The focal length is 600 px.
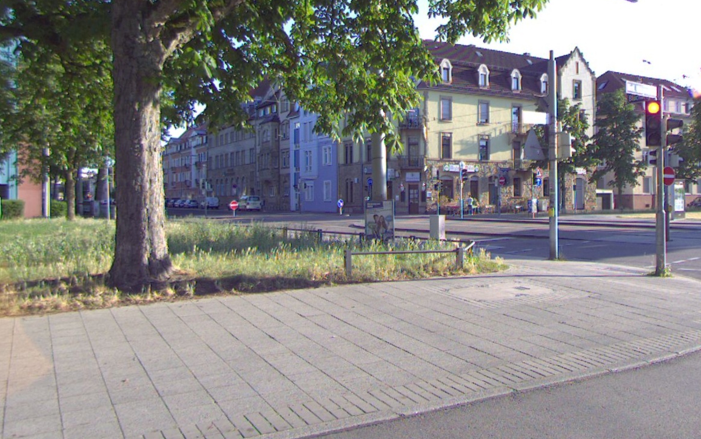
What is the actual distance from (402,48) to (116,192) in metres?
5.24

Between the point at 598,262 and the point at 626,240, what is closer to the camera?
the point at 598,262

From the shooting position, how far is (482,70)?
5797cm

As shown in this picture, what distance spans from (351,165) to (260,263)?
54.0 metres

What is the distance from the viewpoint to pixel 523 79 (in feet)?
201

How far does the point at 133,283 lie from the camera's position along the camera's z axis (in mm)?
7799

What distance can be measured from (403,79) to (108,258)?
635 centimetres

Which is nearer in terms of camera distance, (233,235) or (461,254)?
(461,254)

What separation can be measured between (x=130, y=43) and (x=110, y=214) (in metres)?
2.11

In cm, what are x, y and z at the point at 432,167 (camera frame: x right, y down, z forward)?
(765, -456, 5455)

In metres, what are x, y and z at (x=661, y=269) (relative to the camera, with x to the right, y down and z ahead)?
(5.76, 0.89, 10.58)

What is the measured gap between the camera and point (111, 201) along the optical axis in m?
7.97

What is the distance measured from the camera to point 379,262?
9.82 meters

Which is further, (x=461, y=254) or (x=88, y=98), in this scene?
(x=88, y=98)

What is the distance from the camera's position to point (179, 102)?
12.6 metres

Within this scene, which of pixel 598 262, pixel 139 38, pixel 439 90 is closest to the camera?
pixel 139 38

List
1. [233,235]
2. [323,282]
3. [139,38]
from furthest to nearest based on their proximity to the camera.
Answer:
[233,235] → [323,282] → [139,38]

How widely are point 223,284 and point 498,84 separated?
182 feet

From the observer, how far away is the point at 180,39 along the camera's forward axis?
353 inches

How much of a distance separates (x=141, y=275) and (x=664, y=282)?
7619 millimetres

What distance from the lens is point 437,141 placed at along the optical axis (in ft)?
182

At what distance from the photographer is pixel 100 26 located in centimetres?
832

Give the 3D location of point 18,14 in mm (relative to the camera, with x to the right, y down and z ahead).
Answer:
(-5398, -3231, 10212)
